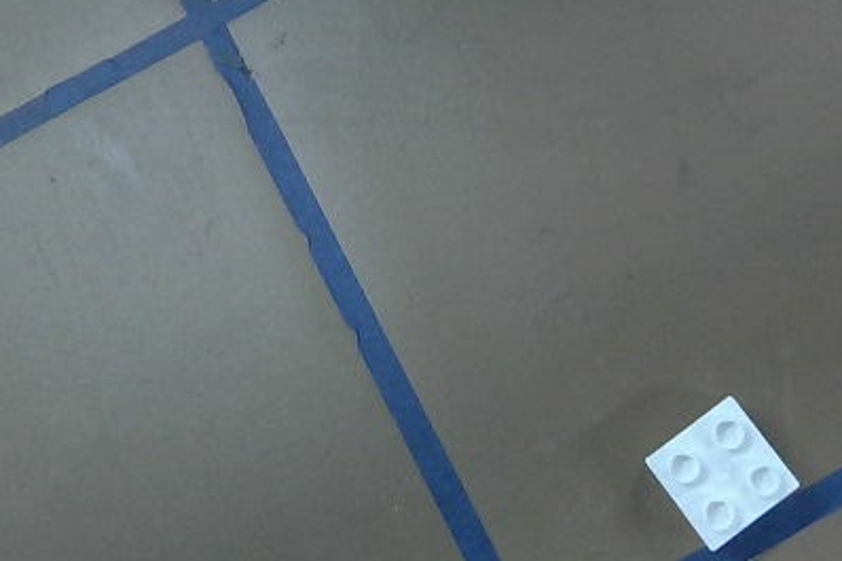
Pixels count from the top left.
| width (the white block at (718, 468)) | 3.1 cm. |
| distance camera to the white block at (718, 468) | 28.1 cm. |
